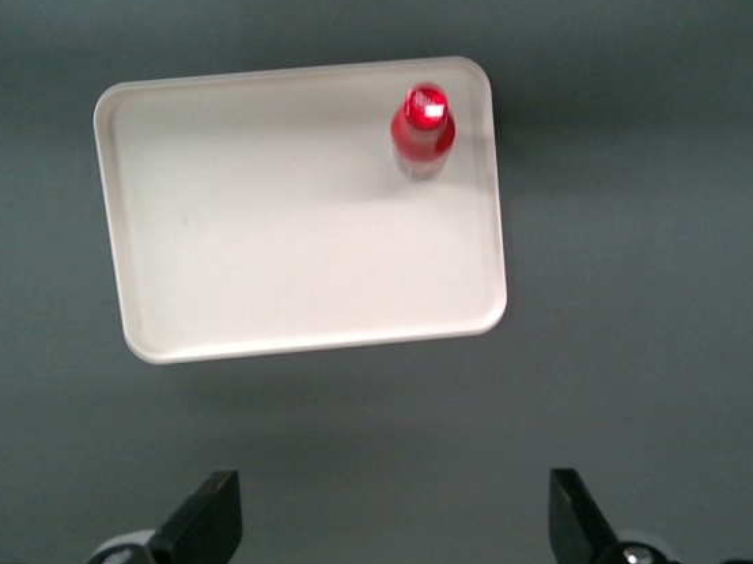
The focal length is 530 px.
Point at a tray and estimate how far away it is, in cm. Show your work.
Location: (269, 228)
Opposite edges: (109, 225), (498, 193)
Span in pixels = √((498 − 109)² + (225 − 193)²) = 390 px
Real span ≈ 37.2 cm
Distance = focal length × real span / span in pixels = 530 × 37.2 / 390 = 50.6 cm
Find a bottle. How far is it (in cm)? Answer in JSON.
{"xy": [423, 124], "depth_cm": 35.2}
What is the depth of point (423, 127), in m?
0.353
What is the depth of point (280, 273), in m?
0.507
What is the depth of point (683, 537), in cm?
56.0
